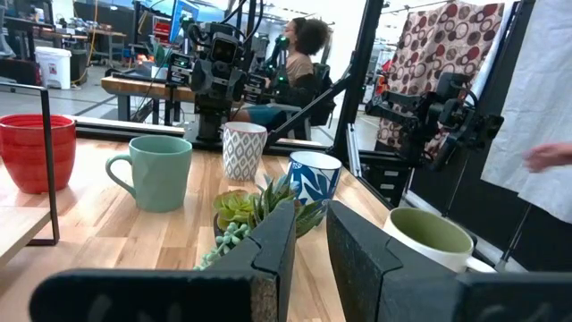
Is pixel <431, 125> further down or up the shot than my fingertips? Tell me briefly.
In the shot, pixel <431, 125> appears further up.
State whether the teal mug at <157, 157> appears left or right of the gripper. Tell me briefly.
Should be left.
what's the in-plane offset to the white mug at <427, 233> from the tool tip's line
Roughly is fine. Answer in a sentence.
It needs 0.17 metres right and 0.16 metres down.
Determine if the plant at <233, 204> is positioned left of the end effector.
yes
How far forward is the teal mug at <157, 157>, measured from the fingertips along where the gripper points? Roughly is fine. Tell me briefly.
0.28 metres ahead.
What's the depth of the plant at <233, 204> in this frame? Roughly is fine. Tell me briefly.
Somewhere near 0.34 metres.
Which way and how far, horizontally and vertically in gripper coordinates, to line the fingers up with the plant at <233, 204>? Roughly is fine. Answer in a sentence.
To line the gripper up with the plant at <233, 204> in its own frame, it should move 0.07 metres left and 0.11 metres down.
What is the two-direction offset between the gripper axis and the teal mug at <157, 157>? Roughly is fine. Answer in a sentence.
It's 0.19 metres left and 0.07 metres down in the gripper's frame.
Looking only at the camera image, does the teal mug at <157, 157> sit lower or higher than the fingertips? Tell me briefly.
In the camera image, the teal mug at <157, 157> appears higher than the fingertips.
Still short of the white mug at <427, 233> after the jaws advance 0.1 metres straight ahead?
yes
